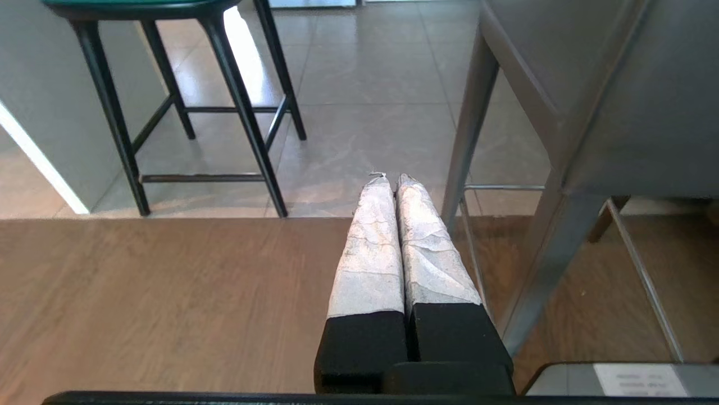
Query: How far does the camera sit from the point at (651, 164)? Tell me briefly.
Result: Measured from the camera, the point at (651, 164) is 277 mm away.
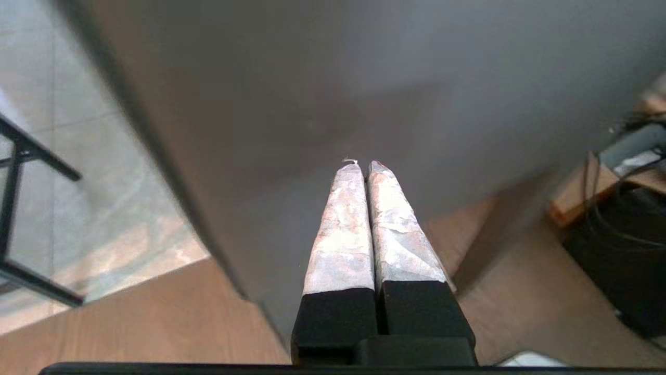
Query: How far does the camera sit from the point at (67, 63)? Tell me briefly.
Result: Measured from the camera, the point at (67, 63) is 1210 mm away.
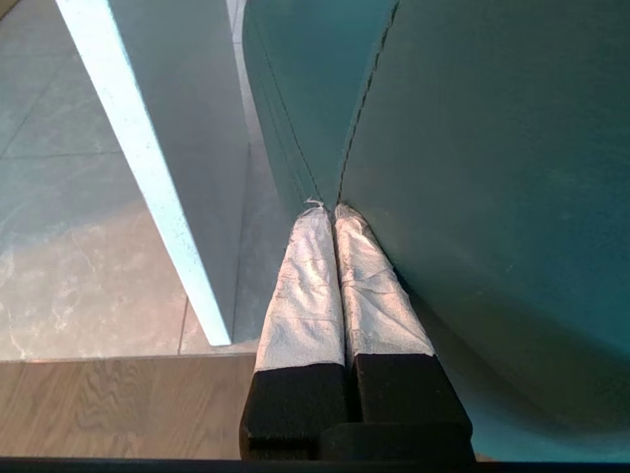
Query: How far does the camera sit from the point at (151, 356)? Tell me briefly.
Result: Measured from the camera, the point at (151, 356) is 804 mm away.
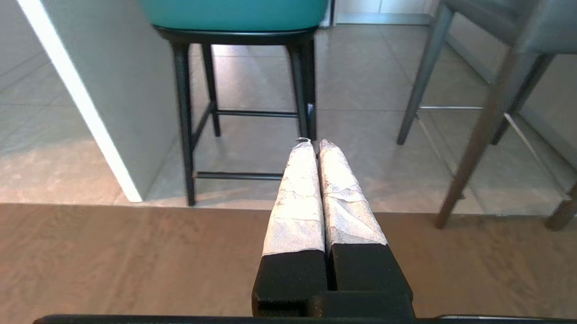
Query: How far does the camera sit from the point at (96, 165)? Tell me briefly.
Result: Measured from the camera, the point at (96, 165) is 1113 mm away.
